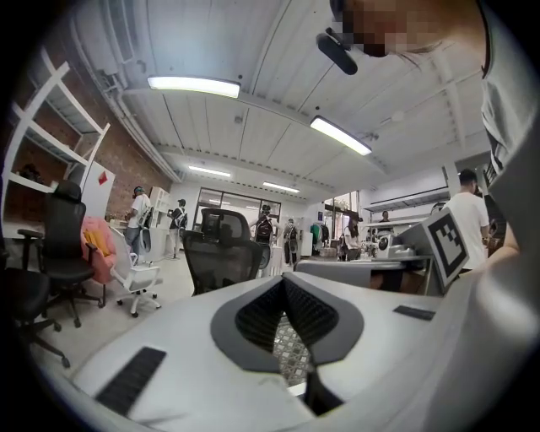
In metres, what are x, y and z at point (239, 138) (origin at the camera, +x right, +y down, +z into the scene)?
(-0.733, -1.482, 2.232)

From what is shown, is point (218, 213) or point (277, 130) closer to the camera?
point (218, 213)

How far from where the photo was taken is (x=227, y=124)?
6.097 feet

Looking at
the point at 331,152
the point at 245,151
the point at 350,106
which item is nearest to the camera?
the point at 350,106

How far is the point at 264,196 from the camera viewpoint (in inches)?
175.67

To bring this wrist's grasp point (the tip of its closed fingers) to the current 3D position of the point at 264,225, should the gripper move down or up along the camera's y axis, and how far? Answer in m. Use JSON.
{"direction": "down", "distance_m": 0.130}

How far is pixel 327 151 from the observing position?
2297 mm

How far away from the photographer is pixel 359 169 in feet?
8.658

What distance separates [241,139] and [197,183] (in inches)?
101.60

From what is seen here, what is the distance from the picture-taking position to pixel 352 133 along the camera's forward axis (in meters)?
1.714

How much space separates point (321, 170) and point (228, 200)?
3.037 meters

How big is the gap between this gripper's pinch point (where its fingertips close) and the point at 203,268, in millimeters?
764

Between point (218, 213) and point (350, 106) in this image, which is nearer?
point (218, 213)

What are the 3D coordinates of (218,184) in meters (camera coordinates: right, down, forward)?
(-1.972, -1.021, 4.076)

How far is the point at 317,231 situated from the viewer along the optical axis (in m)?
5.039

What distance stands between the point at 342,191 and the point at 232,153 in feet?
11.548

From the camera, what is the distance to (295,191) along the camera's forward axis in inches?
164.81

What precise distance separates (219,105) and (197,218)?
335.5cm

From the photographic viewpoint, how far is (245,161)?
3057mm

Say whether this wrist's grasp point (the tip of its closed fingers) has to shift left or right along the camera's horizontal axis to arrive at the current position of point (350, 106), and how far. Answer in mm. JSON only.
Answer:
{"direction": "right", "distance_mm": 982}

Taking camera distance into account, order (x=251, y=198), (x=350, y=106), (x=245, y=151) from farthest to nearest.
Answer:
(x=251, y=198) → (x=245, y=151) → (x=350, y=106)

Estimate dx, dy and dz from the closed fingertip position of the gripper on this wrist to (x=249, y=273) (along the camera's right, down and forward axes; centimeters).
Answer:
(-15.6, 27.3, 53.6)

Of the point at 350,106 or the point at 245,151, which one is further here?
the point at 245,151

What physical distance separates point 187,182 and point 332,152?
4.346m

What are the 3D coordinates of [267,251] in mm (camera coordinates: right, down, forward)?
(-145, 582, 1902)

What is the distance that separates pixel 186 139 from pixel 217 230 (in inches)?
112.73

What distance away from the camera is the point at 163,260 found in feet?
7.263
